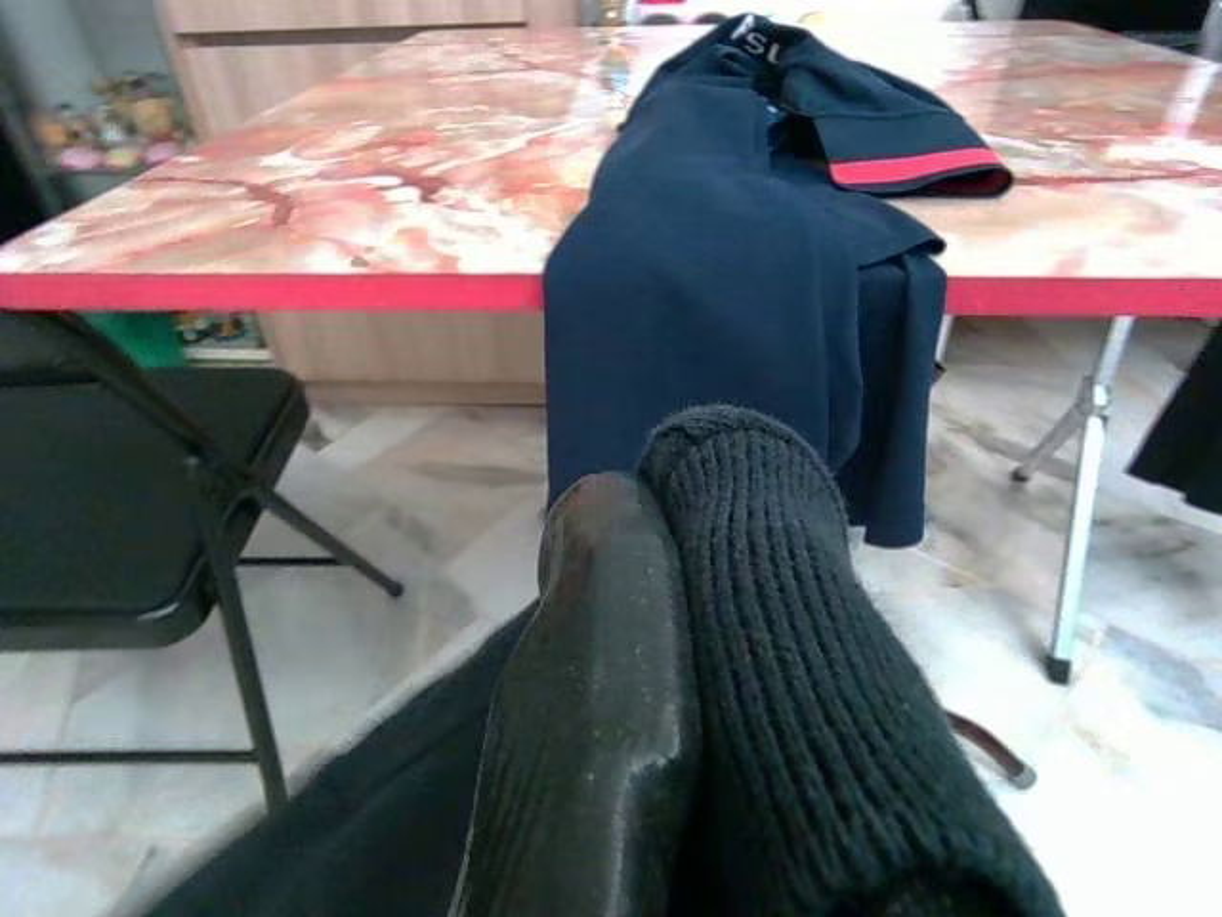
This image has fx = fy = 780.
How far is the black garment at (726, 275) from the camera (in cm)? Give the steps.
True size ≈ 16.2 cm
Opposite edges: (565, 236), (935, 327)
Size in the image = √((935 - 565)² + (327 - 236)²) = 381 px
Distance from the camera = focal length × true size / size in the image = 780 × 16.2 / 381 = 33.2 cm
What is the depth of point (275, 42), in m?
1.139
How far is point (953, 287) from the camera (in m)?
0.338
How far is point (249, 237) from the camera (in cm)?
42.2
